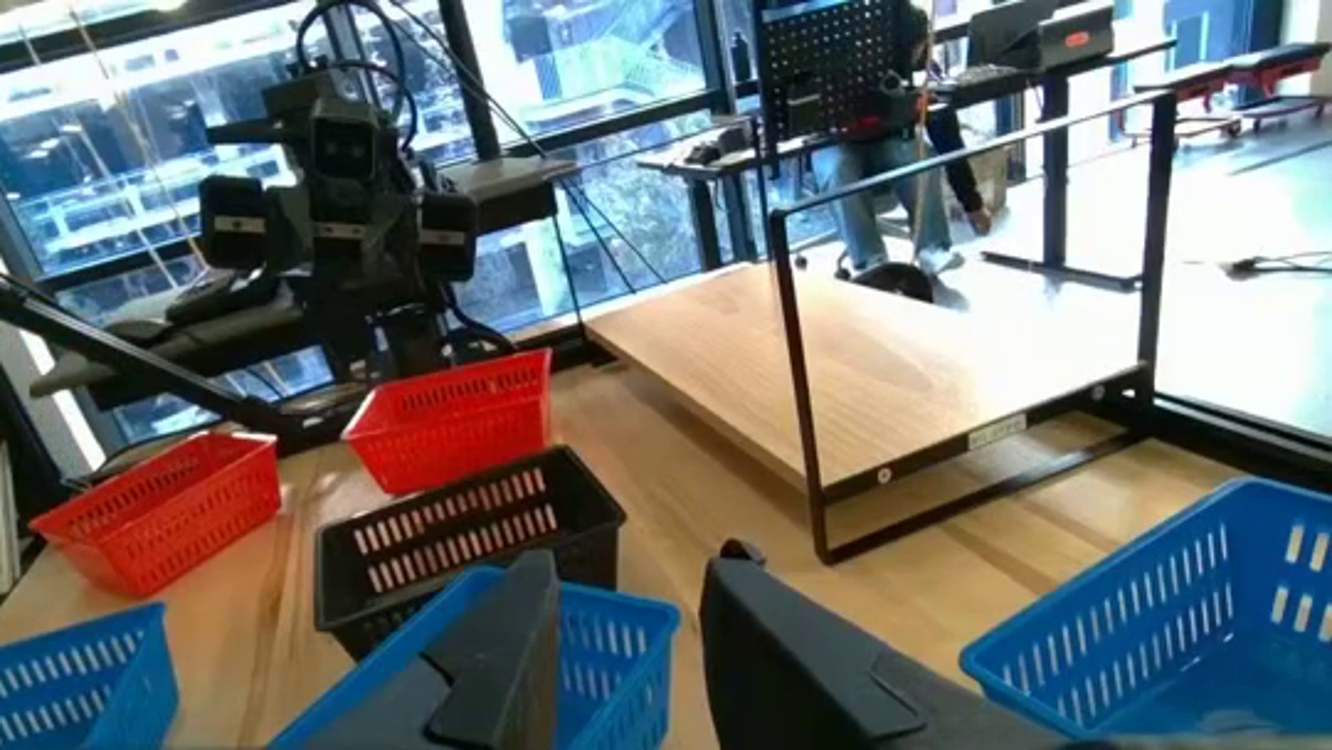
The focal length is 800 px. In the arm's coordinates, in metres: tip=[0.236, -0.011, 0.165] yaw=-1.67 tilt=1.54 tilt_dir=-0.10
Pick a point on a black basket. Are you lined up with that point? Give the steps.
Black basket: at (534, 504)
Where the gripper would land if lowered straight down: below the image
Offset right in the image: about -0.061 m
Offset up in the image: about 0.337 m
Image right, in the arm's axes = (cos(yaw), sin(yaw)) = (cos(-1.67), sin(-1.67)) = (-0.099, -0.995)
Image up, in the arm's axes = (-sin(yaw), cos(yaw)) = (0.995, -0.099)
Move = offset right * image right + offset up * image up = -0.061 * (-0.099, -0.995) + 0.337 * (0.995, -0.099) = (0.341, 0.027) m
Goal = tip + move = (0.236, -0.011) + (0.341, 0.027) = (0.577, 0.016) m
Distance to move = sqrt(0.341^2 + 0.027^2) = 0.342 m
Lined up (within 0.02 m)? 0.342 >= 0.02, so no
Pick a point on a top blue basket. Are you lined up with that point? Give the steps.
Top blue basket: at (62, 692)
Where the gripper would land if lowered straight down: below the image
Offset right in the image: about -0.311 m
Offset up in the image: about 0.239 m
Image right, in the arm's axes = (cos(yaw), sin(yaw)) = (cos(-1.67), sin(-1.67)) = (-0.099, -0.995)
Image up, in the arm's axes = (-sin(yaw), cos(yaw)) = (0.995, -0.099)
Move = offset right * image right + offset up * image up = -0.311 * (-0.099, -0.995) + 0.239 * (0.995, -0.099) = (0.269, 0.286) m
Goal = tip + move = (0.236, -0.011) + (0.269, 0.286) = (0.505, 0.275) m
Distance to move = sqrt(0.269^2 + 0.286^2) = 0.393 m
Lined up (within 0.02 m)? 0.393 >= 0.02, so no
